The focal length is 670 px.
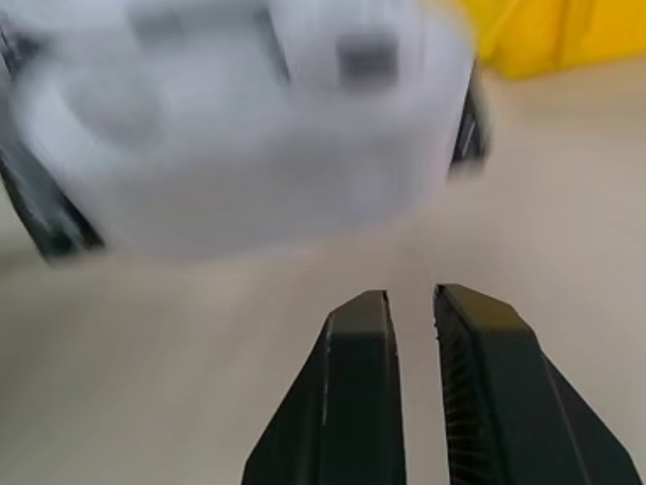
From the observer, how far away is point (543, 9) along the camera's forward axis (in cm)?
34.8

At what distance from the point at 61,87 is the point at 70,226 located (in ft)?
0.07

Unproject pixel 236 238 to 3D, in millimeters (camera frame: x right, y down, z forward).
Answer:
(-12, -1, 101)

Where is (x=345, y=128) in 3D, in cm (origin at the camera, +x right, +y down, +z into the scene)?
(0.3, -1.5, 9.1)

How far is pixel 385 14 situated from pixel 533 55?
307 mm

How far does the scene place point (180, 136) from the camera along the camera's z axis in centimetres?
9.1

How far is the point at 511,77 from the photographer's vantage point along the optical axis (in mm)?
371

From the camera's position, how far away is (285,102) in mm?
89

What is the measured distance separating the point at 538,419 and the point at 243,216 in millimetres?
52

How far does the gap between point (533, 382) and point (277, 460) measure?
0.089 ft

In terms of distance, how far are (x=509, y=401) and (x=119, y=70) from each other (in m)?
0.06

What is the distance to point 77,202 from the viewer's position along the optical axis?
0.10 m

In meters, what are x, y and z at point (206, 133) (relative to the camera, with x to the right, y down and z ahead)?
(-0.015, -0.014, 0.090)

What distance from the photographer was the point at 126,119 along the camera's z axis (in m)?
0.09

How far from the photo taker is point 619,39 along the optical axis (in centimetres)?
37.8

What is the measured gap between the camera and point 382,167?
0.316ft

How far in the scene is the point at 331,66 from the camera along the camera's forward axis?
8.8 centimetres

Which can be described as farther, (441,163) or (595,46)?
(595,46)
